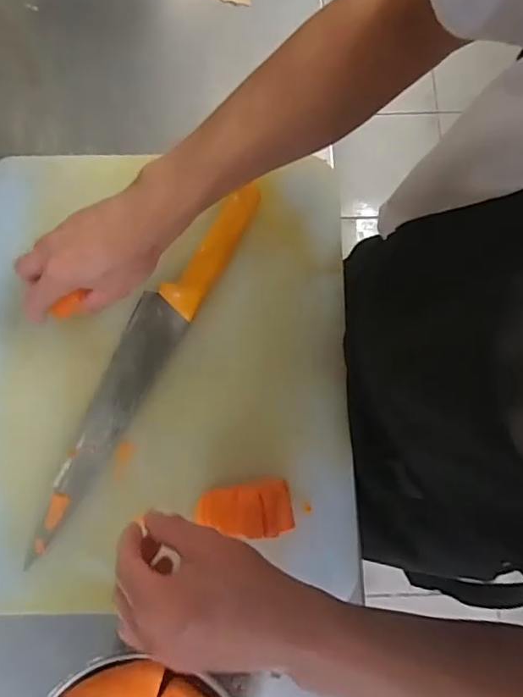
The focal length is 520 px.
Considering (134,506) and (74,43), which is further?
(74,43)

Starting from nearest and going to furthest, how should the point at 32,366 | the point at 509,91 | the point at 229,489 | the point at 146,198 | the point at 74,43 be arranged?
the point at 509,91, the point at 146,198, the point at 229,489, the point at 32,366, the point at 74,43

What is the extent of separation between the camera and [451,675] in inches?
12.64

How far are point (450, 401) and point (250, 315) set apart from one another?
18.8 centimetres

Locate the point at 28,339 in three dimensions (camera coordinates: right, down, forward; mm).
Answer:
(-220, -12, 480)

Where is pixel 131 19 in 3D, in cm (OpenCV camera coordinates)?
(-14.7, -36.8, 52.7)

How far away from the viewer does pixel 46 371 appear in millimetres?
487

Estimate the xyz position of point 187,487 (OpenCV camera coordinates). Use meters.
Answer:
(-0.062, 0.105, 0.431)

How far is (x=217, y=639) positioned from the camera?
0.325 metres

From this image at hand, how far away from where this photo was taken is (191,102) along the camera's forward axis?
58.3 centimetres

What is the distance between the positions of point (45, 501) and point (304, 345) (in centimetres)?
26.2

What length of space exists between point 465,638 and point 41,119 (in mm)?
609

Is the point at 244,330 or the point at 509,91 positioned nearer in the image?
the point at 509,91

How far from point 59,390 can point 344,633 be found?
31.2 cm

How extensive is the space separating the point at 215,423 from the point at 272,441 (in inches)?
1.92

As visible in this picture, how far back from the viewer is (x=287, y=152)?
0.366m

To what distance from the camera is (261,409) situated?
1.468ft

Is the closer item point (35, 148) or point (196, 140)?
point (196, 140)

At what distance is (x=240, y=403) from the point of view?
1.466 feet

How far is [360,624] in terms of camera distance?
33.6 cm

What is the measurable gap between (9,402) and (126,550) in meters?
0.192

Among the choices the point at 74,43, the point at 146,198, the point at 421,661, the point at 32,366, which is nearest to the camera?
the point at 421,661

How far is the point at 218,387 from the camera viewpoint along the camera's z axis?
17.56 inches
